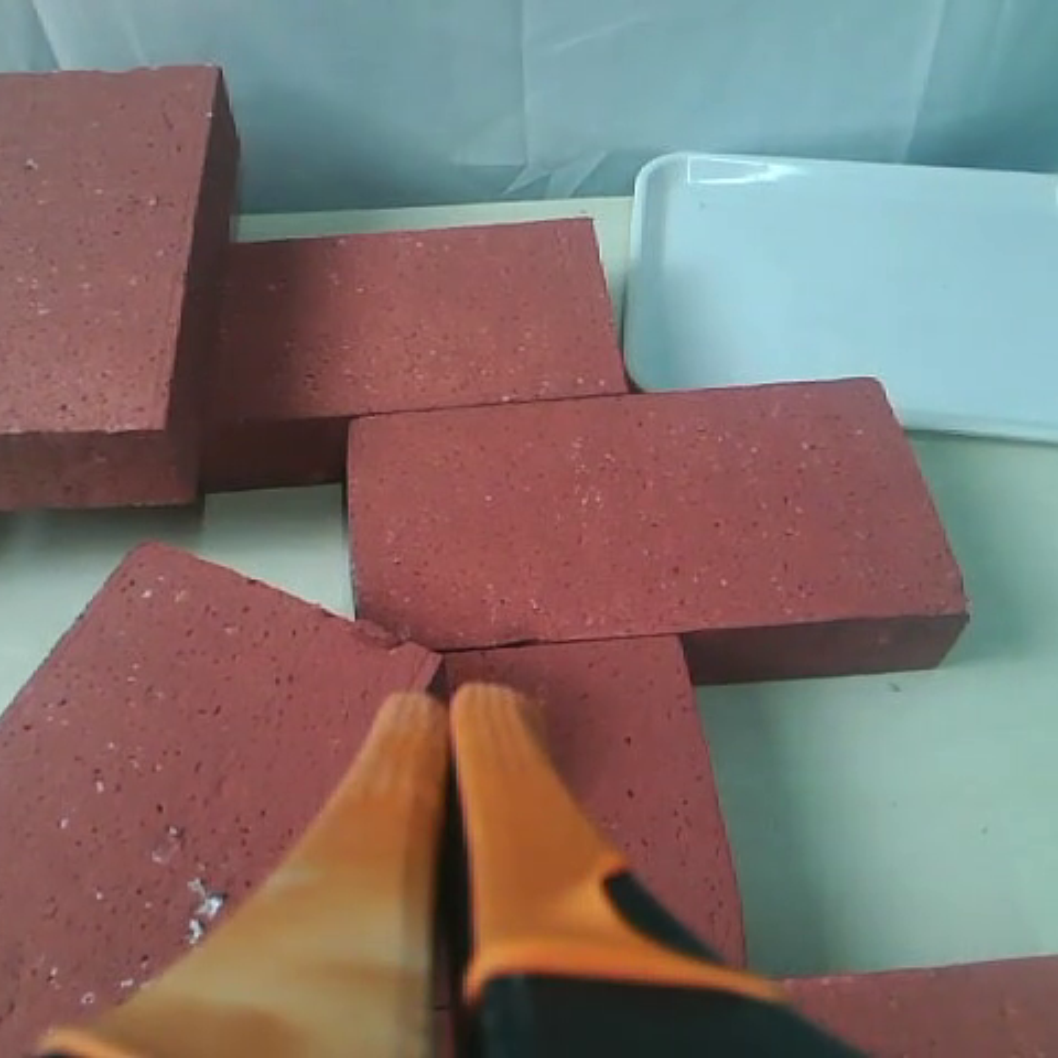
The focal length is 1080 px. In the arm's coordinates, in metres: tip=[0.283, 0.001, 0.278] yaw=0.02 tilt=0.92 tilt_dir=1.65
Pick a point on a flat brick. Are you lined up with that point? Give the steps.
Flat brick: pixel (653, 530)
Spot straight below the gripper: (502, 1048)
Offset right in the picture ≈ 0.065 m
Offset up in the picture ≈ 0.180 m
Picture right, in the arm's axes = (cos(yaw), sin(yaw)) = (cos(0.02), sin(0.02)) = (1.000, 0.020)
Picture up, in the arm's axes = (-sin(yaw), cos(yaw)) = (-0.020, 1.000)
Move = offset right × picture right + offset up × picture up = 0.065 × (1.000, 0.020) + 0.180 × (-0.020, 1.000) = (0.061, 0.181) m
Target = tip + move = (0.283, 0.001) + (0.061, 0.181) = (0.344, 0.182) m
Distance to move = √(0.061² + 0.181²) = 0.191 m
Lined up (within 0.02 m)? 0.191 ≥ 0.02, so no
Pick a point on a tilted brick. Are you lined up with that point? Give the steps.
Tilted brick: pixel (122, 816)
Spot straight below the gripper: (502, 1048)
Offset right in the picture ≈ -0.109 m
Offset up in the picture ≈ 0.052 m
Picture right, in the arm's axes = (cos(yaw), sin(yaw)) = (cos(0.02), sin(0.02)) = (1.000, 0.020)
Picture up, in the arm's axes = (-sin(yaw), cos(yaw)) = (-0.020, 1.000)
Move = offset right × picture right + offset up × picture up = -0.109 × (1.000, 0.020) + 0.052 × (-0.020, 1.000) = (-0.110, 0.050) m
Target = tip + move = (0.283, 0.001) + (-0.110, 0.050) = (0.173, 0.051) m
Distance to move = √((-0.110)² + 0.050²) = 0.121 m
Lined up (within 0.02 m)? 0.121 ≥ 0.02, so no
